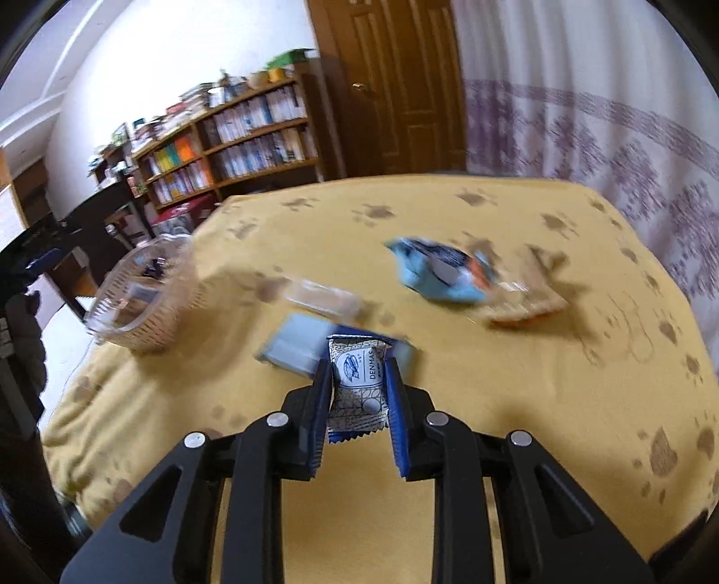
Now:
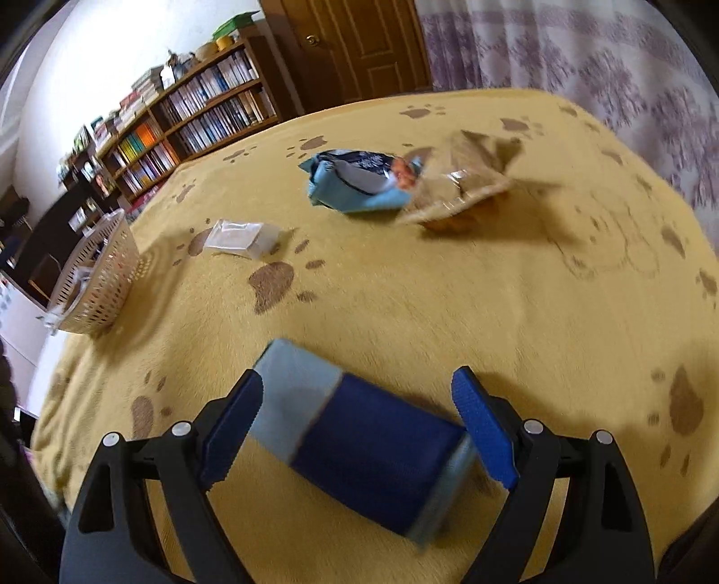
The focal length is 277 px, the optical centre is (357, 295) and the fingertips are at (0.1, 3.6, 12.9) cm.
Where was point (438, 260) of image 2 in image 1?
[498, 347]
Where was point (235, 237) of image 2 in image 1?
[323, 299]
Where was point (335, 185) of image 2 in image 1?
[426, 275]
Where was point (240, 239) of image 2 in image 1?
[329, 302]
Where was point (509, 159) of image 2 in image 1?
[556, 267]
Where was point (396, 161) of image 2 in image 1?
[473, 261]
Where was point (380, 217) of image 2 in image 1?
[456, 306]
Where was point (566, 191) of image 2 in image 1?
[592, 293]
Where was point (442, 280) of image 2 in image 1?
[501, 362]
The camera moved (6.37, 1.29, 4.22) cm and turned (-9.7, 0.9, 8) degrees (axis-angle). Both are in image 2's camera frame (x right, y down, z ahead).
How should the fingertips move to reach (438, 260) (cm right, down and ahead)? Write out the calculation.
In image 1: (498, 347)
Lens distortion: too large to triangulate
Estimated depth ≈ 16.2 cm
Right of the camera ≈ 4.9 cm
Down from the camera ≈ -2.1 cm
Offset = (right, down, depth) - fingertips = (4.9, -2.1, 16.2) - (0.1, 3.6, 12.9) = (4.8, -5.7, 3.3) cm
Between the fingers? no
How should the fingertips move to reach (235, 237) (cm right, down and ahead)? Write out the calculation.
In image 1: (323, 299)
Lens distortion: too large to triangulate
Estimated depth ≈ 21.4 cm
Right of the camera ≈ -10.3 cm
Down from the camera ≈ -4.9 cm
Offset = (right, down, depth) - fingertips = (-10.3, -4.9, 21.4) - (0.1, 3.6, 12.9) = (-10.4, -8.5, 8.5) cm
Between the fingers? no
